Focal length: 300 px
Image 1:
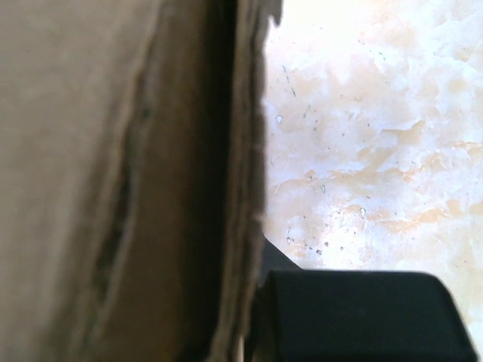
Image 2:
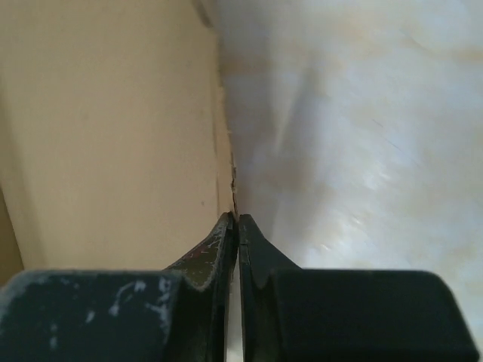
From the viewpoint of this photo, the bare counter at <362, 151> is 6.3in away.
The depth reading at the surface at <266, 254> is 3.6in.
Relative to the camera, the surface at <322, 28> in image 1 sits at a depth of 8.2in.
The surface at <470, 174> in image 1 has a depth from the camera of 7.5in.
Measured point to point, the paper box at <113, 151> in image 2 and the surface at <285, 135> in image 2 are 4.3in apart.
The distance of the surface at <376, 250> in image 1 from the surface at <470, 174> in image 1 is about 3.1in.
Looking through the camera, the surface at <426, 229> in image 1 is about 7.5in away.
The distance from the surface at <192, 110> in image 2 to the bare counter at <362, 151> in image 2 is 3.9in.
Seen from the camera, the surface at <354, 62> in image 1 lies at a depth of 8.0in.
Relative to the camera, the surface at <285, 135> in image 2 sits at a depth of 6.5in.
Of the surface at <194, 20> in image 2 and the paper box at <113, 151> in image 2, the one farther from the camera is the paper box at <113, 151> in image 2.
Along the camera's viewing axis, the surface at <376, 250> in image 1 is 7.5in out.
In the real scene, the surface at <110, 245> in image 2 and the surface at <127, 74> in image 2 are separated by 4.7in, point to point.
